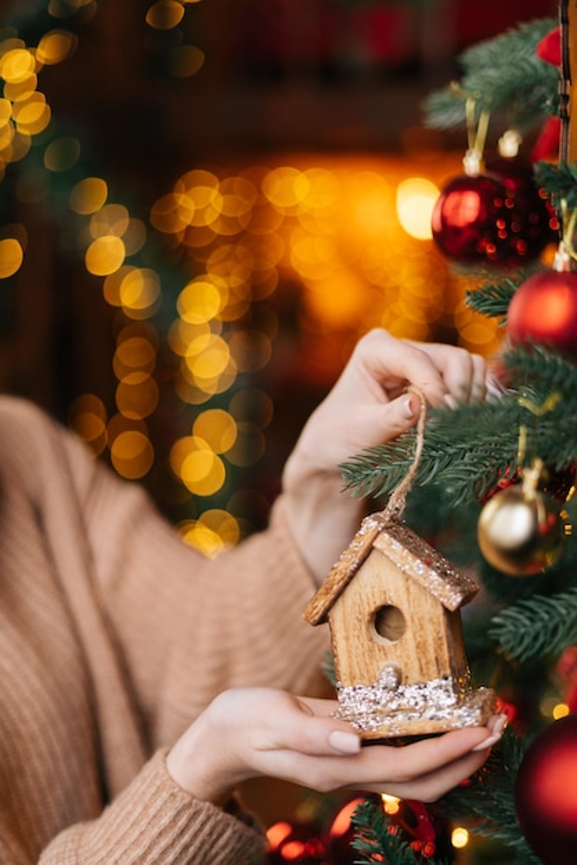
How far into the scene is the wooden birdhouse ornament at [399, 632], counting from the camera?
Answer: 85.9 cm
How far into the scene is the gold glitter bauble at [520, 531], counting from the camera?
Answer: 79.4 cm
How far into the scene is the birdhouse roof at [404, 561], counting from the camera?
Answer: 83.0 cm
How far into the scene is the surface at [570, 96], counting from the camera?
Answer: 87.3 cm
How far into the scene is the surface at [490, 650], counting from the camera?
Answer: 105.5 cm
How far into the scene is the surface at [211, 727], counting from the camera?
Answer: 93.2 cm
